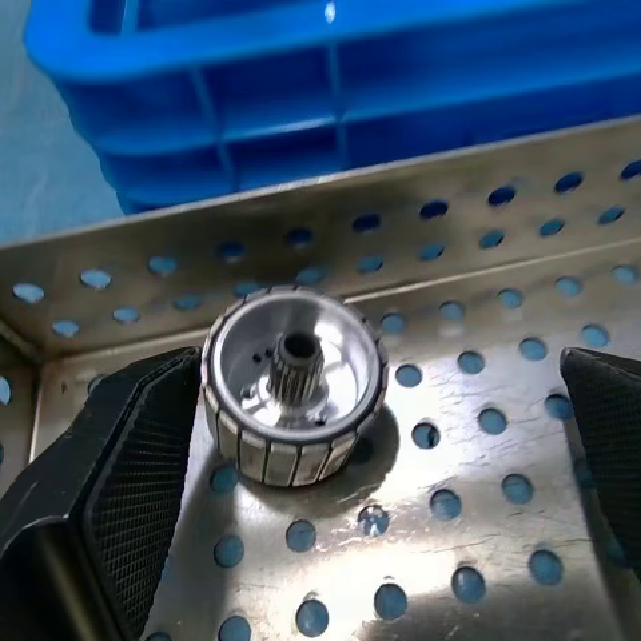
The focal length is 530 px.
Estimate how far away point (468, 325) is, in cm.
12.4
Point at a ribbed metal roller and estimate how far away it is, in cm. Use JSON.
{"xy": [293, 359], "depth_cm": 8.2}
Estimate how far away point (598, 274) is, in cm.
12.7
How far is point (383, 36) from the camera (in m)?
0.094
